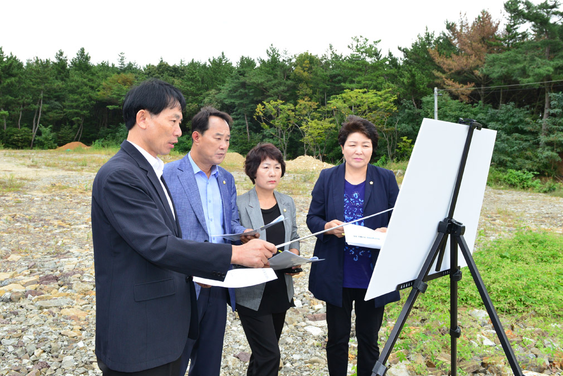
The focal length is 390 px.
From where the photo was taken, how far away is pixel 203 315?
2328 mm

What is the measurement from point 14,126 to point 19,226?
38.6m

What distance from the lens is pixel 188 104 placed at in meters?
41.0

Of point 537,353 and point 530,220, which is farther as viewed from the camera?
point 530,220

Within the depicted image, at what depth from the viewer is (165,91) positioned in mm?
1653

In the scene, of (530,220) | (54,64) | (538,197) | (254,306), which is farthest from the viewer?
(54,64)

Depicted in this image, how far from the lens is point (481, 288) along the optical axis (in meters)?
1.72

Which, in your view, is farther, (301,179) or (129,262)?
(301,179)

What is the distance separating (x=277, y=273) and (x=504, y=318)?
8.77 ft

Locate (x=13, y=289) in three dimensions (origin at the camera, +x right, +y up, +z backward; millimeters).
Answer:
(-2970, -1121, -4266)

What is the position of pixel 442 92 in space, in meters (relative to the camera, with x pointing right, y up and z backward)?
(10.55, 6.30, -25.37)

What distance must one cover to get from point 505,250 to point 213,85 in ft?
144

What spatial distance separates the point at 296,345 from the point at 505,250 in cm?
357

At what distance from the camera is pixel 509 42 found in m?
24.3

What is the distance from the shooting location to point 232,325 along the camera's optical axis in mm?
3901

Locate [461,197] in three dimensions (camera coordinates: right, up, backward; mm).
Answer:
(869, -44, -1865)

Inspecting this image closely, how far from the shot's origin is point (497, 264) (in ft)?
16.0

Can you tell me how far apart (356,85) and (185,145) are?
56.1ft

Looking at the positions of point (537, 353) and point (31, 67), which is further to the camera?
point (31, 67)

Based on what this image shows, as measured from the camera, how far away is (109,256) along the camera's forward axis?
147 centimetres

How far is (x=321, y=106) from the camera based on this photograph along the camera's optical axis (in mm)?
36406

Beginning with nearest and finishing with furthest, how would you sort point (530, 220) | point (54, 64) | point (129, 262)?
point (129, 262), point (530, 220), point (54, 64)

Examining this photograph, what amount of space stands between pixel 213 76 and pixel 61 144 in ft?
59.8
